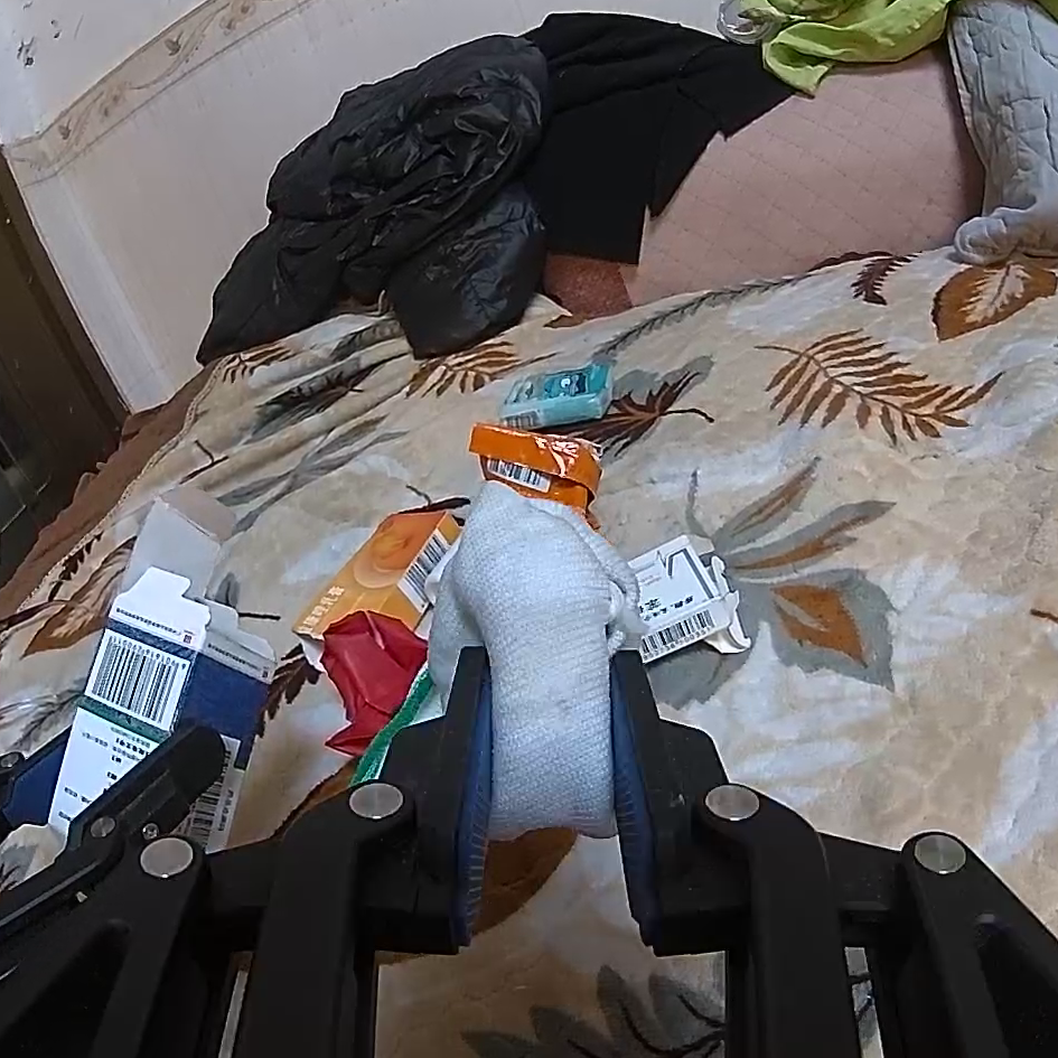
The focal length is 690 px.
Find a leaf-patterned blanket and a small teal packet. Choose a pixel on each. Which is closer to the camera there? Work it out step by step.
Leaf-patterned blanket: at (1057, 521), depth ≈ 24.9 cm
Small teal packet: at (559, 394), depth ≈ 48.5 cm
Comparison: 24.9 < 48.5
Answer: leaf-patterned blanket
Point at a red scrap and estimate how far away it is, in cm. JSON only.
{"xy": [371, 666], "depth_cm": 27.4}
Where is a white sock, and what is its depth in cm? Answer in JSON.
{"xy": [544, 648], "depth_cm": 11.2}
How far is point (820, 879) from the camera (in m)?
0.06
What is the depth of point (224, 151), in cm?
92.1
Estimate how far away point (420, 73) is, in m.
0.69
